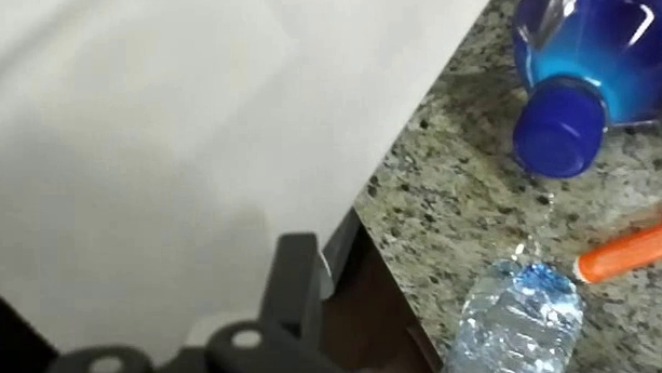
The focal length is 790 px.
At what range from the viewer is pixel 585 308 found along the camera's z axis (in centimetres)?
44.5

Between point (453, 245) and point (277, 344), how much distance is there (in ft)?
1.18

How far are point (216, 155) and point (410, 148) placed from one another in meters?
0.26

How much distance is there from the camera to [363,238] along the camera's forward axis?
2.25 meters

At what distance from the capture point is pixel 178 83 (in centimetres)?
16.1

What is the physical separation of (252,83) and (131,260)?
0.150 ft

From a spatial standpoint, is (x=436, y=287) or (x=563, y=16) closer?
(x=563, y=16)

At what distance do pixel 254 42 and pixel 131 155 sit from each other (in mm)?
38

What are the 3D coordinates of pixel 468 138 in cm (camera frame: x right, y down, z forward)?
(6.9, -2.4, 39.3)

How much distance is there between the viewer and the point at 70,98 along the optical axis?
14.5 centimetres

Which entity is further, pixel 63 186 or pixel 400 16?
pixel 400 16

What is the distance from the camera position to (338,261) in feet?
6.86

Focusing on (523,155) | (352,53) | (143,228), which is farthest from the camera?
(523,155)

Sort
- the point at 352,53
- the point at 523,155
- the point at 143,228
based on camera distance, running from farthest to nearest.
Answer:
the point at 523,155 > the point at 352,53 > the point at 143,228

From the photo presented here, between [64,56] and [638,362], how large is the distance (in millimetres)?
412

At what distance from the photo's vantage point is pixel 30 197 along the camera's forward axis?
0.469ft

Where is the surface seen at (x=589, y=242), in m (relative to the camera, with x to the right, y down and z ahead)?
(0.135, 0.029, 0.404)

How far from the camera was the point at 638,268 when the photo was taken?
1.311 feet

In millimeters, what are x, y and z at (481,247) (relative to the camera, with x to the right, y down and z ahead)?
(87, 35, 454)

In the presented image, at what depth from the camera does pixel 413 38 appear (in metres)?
0.22

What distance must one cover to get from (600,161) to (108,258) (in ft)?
0.87

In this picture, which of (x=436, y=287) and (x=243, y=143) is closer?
(x=243, y=143)

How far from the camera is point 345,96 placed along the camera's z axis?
0.652 ft
